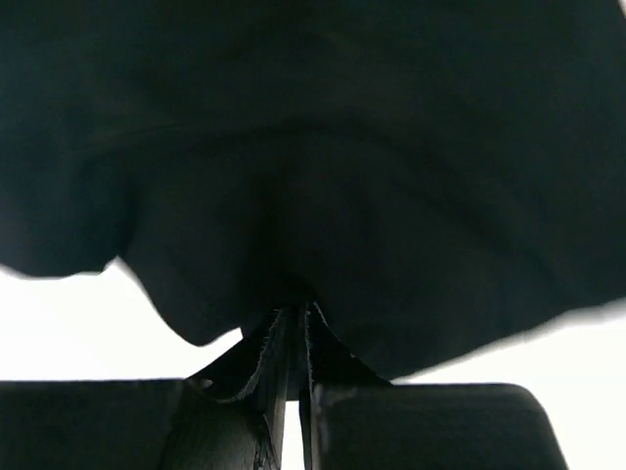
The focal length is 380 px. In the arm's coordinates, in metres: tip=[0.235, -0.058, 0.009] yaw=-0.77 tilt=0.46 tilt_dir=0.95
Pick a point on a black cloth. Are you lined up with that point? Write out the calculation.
Black cloth: at (405, 164)
Where the gripper would land: (298, 301)
Error right in the image ≈ 0.036 m
Error up in the image ≈ 0.055 m
Image right, in the arm's axes = (cos(yaw), sin(yaw)) = (cos(-0.77), sin(-0.77)) = (0.718, -0.696)
Image up, in the arm's axes = (-sin(yaw), cos(yaw)) = (0.696, 0.718)
Move = error right * image right + error up * image up = 0.036 * (0.718, -0.696) + 0.055 * (0.696, 0.718) = (0.064, 0.014) m
New position = tip + move = (0.235, -0.058) + (0.064, 0.014) = (0.299, -0.044) m
Distance to move = sqrt(0.064^2 + 0.014^2) = 0.066 m
Lined up (within 0.02 m)? 0.066 >= 0.02, so no
